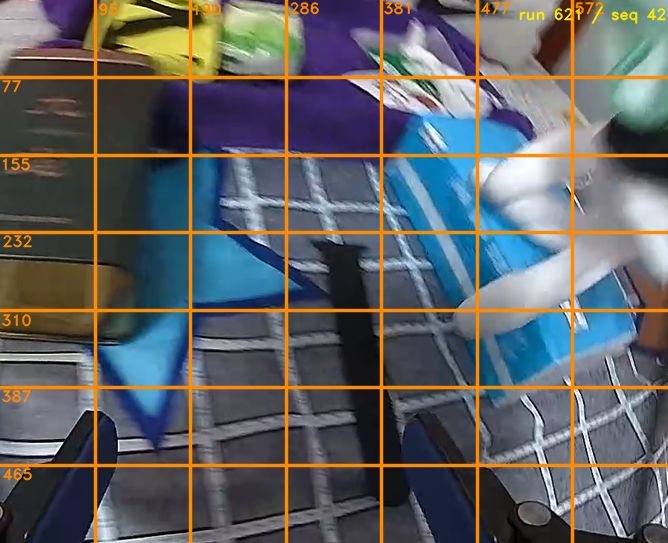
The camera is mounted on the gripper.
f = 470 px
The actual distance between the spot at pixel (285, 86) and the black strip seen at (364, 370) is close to 19.4 centimeters.
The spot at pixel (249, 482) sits 16.2 centimeters from the camera.
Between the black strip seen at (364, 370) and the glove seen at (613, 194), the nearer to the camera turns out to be the glove.
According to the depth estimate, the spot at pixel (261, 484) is 16.3 centimeters from the camera.
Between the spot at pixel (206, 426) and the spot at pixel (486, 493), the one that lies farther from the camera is the spot at pixel (206, 426).
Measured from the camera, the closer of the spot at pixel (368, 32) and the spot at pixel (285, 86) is the spot at pixel (285, 86).
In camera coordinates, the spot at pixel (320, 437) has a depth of 18.3 centimeters.
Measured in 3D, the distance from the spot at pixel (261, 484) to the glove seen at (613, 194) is 16.4 centimeters.
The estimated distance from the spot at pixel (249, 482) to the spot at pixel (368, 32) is 38.9 centimeters.
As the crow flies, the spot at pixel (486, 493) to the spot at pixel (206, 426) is 11.9 centimeters.
